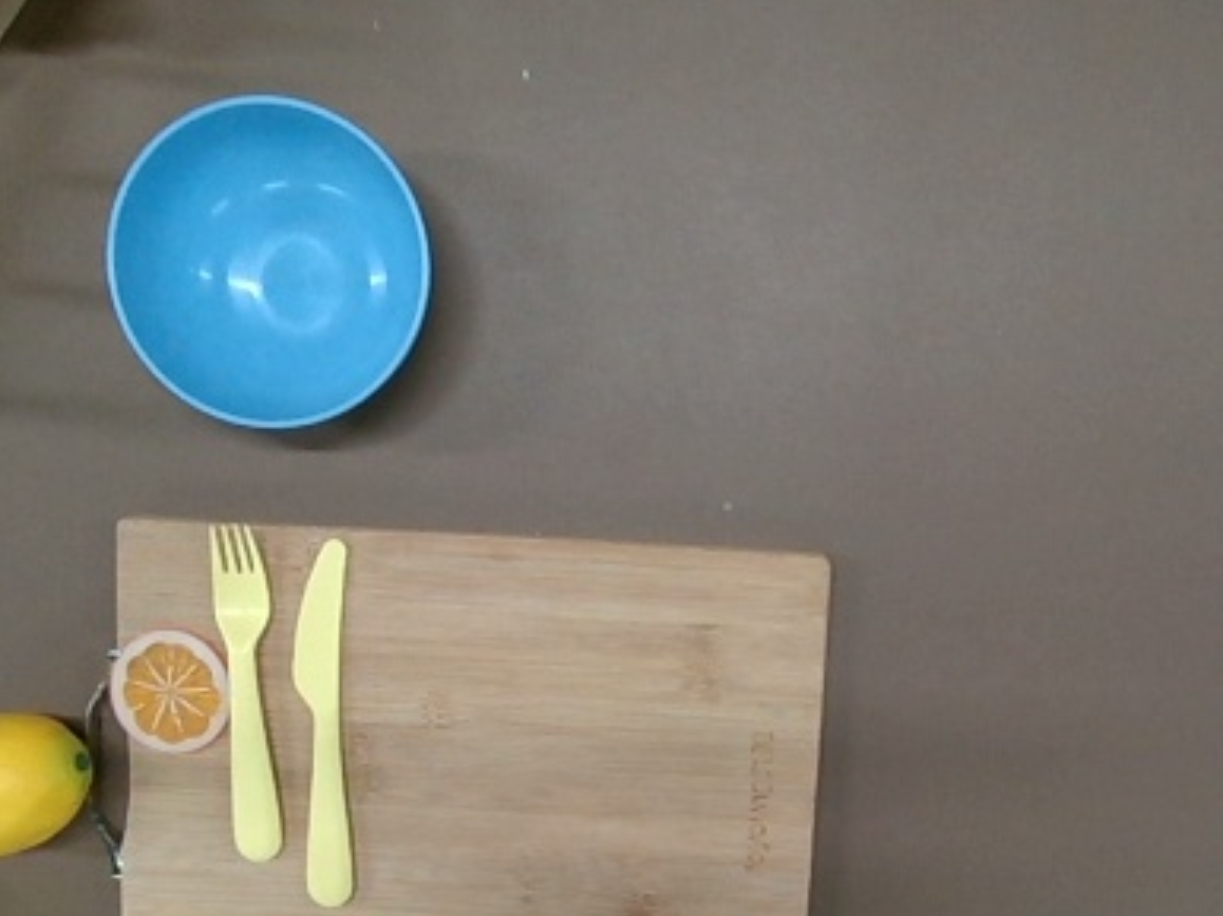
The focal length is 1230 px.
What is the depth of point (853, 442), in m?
0.570
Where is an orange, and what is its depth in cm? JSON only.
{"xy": [172, 695], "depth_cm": 56.7}
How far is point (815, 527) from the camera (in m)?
0.575
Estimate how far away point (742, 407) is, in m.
0.567
